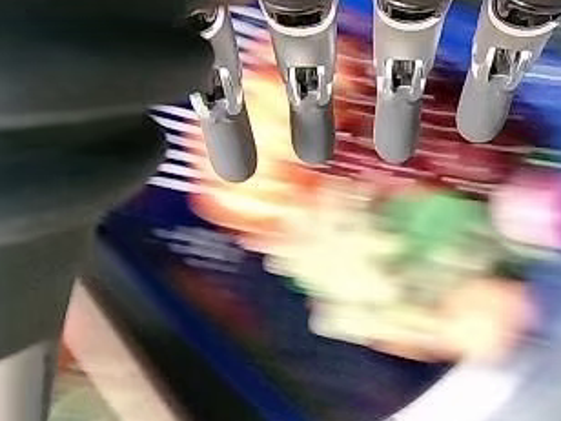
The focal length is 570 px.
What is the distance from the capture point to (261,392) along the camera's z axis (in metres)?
0.429

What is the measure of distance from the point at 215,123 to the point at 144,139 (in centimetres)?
9.6

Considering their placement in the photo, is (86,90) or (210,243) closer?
(86,90)

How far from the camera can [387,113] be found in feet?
0.581

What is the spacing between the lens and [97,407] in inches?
16.20

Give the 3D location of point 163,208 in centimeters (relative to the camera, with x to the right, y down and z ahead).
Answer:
(-11.3, 0.0, 58.8)

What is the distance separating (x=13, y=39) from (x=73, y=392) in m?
0.423

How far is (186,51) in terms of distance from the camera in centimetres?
6.5

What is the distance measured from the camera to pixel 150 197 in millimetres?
589

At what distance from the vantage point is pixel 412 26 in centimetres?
14.2

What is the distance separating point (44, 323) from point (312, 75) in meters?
0.114

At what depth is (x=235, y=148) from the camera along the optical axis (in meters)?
0.171

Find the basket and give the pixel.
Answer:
[394, 263]

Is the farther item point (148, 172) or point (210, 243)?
point (210, 243)

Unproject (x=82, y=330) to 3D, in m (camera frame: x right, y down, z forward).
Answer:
(-0.150, 0.093, 0.456)

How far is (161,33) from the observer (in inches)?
2.42
